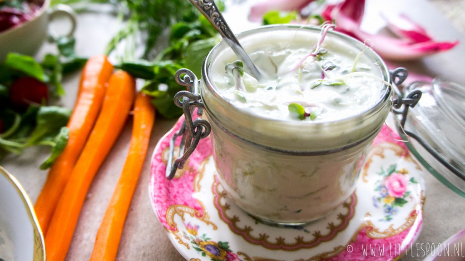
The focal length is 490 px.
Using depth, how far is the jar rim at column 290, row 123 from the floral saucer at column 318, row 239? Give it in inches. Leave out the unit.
3.1
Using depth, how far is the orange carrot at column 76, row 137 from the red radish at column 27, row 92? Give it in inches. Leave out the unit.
2.5
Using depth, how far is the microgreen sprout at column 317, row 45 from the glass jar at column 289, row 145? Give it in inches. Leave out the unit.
2.6
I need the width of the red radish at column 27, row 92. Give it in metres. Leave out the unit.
0.029
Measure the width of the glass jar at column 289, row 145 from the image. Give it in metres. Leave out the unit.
0.095
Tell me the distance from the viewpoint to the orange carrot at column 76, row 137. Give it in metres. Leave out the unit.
0.330
